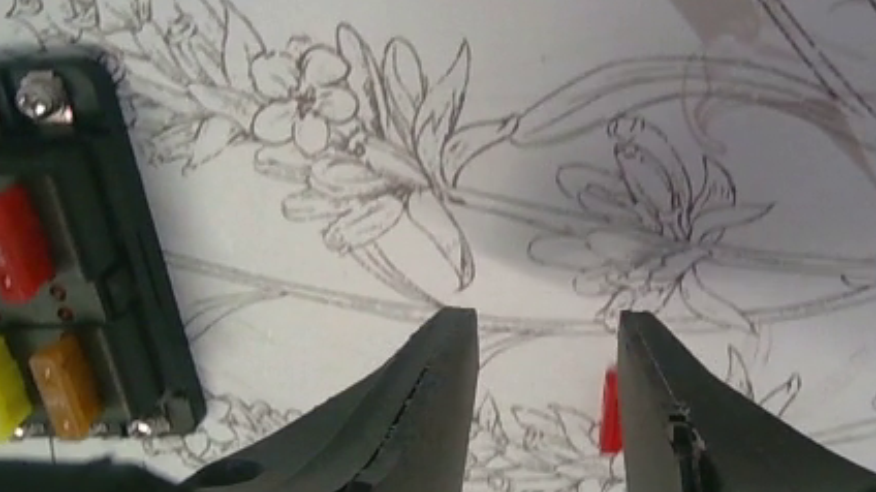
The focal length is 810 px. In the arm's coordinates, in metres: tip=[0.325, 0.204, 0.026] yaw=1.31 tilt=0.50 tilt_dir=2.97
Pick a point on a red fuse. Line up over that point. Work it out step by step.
Red fuse: at (3, 220)
Spot straight below the gripper: (535, 282)
Gap right in the picture: about -0.089 m
Gap up in the picture: about 0.024 m
Picture right, in the arm's axes = (cos(yaw), sin(yaw)) = (cos(1.31), sin(1.31)) = (0.258, 0.966)
Picture up, in the arm's axes = (-sin(yaw), cos(yaw)) = (-0.966, 0.258)
Move = gap right * picture right + gap up * picture up = -0.089 * (0.258, 0.966) + 0.024 * (-0.966, 0.258) = (-0.046, -0.080) m
New position = tip + move = (0.325, 0.204) + (-0.046, -0.080) = (0.279, 0.124) m
Length of the move = sqrt((-0.046)^2 + (-0.080)^2) = 0.092 m
Already lined up (within 0.02 m)? 0.092 >= 0.02, so no
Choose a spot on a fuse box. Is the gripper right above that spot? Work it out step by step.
Fuse box: at (36, 317)
Spot straight below the gripper: (535, 282)
Gap right in the picture: about -0.094 m
Gap up in the picture: about 0.001 m
Picture right, in the arm's axes = (cos(yaw), sin(yaw)) = (cos(1.31), sin(1.31)) = (0.258, 0.966)
Picture up, in the arm's axes = (-sin(yaw), cos(yaw)) = (-0.966, 0.258)
Move = gap right * picture right + gap up * picture up = -0.094 * (0.258, 0.966) + 0.001 * (-0.966, 0.258) = (-0.025, -0.091) m
New position = tip + move = (0.325, 0.204) + (-0.025, -0.091) = (0.300, 0.113) m
Length of the move = sqrt((-0.025)^2 + (-0.091)^2) = 0.094 m
Lined up (within 0.02 m)? 0.094 >= 0.02, so no
